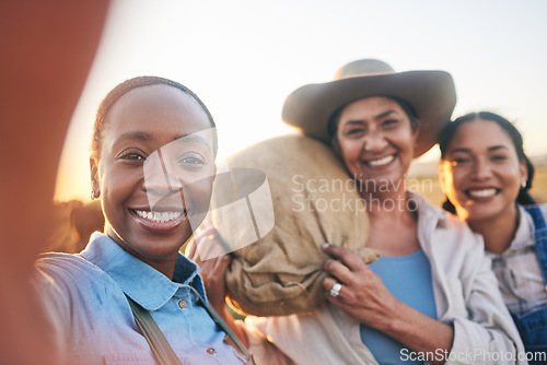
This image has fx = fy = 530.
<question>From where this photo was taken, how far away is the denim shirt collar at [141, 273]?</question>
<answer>70.9 cm.</answer>
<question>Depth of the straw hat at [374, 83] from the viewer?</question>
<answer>119.5 cm.</answer>
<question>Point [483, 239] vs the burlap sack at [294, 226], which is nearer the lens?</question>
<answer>The burlap sack at [294, 226].</answer>
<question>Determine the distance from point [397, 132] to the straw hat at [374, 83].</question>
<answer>12.3 cm.</answer>
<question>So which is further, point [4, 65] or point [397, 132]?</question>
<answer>Point [397, 132].</answer>
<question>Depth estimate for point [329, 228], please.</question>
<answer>110.1 cm.</answer>
